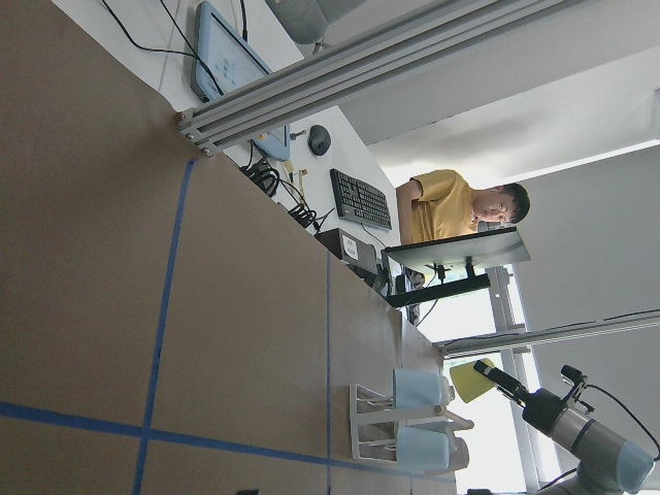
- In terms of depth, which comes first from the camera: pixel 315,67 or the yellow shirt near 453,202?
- pixel 315,67
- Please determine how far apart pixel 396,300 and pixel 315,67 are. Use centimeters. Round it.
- 97cm
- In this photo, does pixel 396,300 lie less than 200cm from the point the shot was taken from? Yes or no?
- yes
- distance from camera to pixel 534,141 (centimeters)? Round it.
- 260cm
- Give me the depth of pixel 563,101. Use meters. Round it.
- 2.32m
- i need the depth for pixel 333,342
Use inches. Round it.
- 36in
